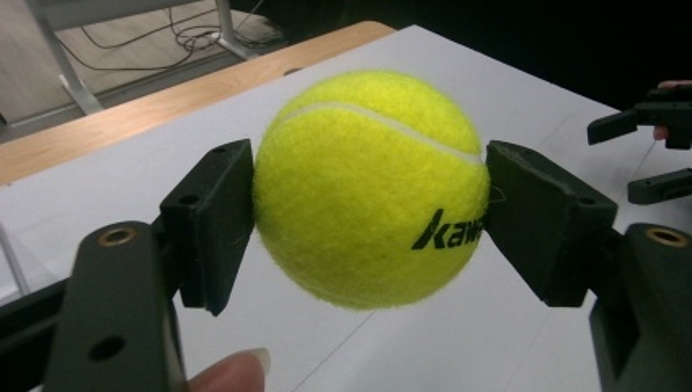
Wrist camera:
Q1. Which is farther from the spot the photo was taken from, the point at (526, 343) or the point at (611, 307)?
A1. The point at (526, 343).

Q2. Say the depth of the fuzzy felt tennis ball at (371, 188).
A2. Around 0.066m.

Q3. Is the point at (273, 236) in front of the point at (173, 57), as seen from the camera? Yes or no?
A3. Yes.

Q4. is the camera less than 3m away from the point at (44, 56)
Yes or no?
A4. Yes.

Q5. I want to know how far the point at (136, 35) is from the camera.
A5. Around 2.059m.

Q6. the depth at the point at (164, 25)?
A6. Around 2.175m.

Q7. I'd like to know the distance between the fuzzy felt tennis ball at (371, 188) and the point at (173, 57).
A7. Around 2.209m.

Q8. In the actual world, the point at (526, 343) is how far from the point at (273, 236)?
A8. Around 0.237m.

